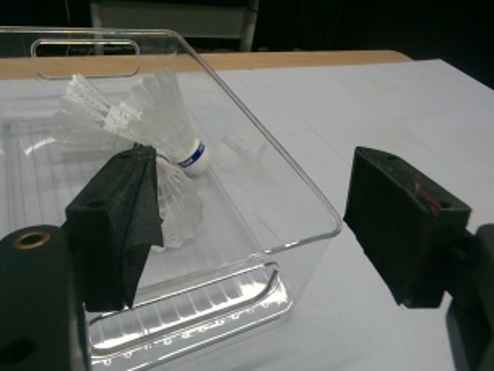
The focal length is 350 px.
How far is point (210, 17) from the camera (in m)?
1.744
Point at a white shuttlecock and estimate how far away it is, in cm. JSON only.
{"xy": [153, 114], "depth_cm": 26.6}
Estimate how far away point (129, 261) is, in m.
0.085
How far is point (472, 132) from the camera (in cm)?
45.1
